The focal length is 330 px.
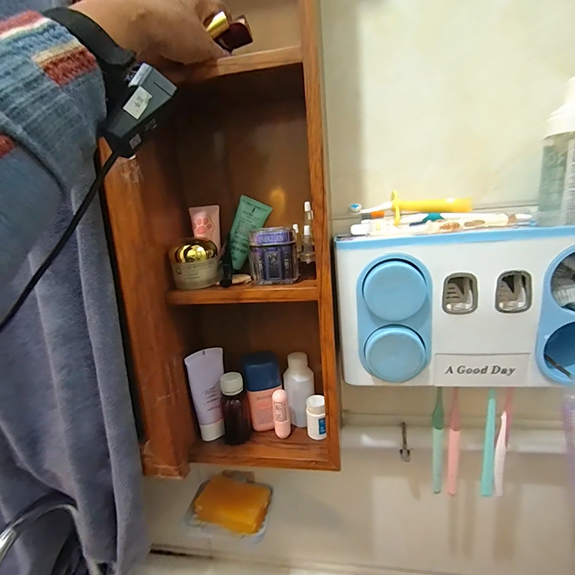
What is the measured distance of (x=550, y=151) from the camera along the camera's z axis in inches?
14.54

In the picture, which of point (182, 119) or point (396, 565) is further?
point (396, 565)

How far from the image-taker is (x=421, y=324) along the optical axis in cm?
36.9

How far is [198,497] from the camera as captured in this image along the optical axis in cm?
53.7

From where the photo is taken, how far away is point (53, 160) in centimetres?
21.4

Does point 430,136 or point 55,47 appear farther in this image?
point 430,136

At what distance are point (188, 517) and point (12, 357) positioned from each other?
1.167ft

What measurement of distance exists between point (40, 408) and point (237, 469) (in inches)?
12.58

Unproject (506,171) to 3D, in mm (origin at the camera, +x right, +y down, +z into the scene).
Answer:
(274, -145, 417)

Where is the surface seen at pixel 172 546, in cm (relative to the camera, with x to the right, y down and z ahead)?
(-21.9, 49.2, 63.6)

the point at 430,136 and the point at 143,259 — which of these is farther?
the point at 430,136

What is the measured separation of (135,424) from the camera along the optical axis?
418 mm

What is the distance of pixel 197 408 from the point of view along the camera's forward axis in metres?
0.460

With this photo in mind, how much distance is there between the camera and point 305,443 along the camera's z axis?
0.453 meters

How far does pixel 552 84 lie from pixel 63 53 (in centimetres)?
49.4

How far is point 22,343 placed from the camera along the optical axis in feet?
1.380

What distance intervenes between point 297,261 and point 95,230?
222mm

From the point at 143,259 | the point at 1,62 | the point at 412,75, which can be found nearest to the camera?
the point at 1,62

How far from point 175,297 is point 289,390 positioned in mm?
205

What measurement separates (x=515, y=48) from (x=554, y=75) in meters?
0.055

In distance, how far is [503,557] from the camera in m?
0.535

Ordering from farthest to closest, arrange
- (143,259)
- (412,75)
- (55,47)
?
(412,75)
(143,259)
(55,47)

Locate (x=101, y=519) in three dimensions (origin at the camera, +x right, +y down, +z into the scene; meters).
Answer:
(-0.253, 0.316, 0.454)
